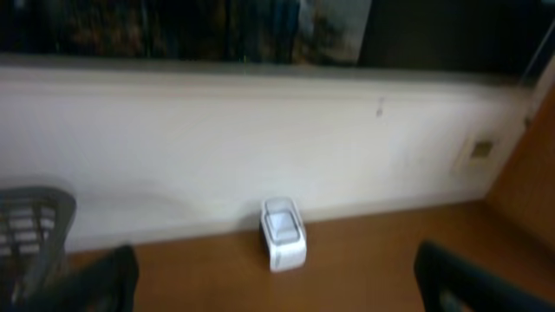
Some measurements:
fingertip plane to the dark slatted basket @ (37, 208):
22.7 centimeters
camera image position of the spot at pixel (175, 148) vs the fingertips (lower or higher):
higher
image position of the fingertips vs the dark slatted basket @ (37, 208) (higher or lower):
lower
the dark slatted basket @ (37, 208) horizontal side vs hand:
left
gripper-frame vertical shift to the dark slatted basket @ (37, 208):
down: 15.1 centimeters
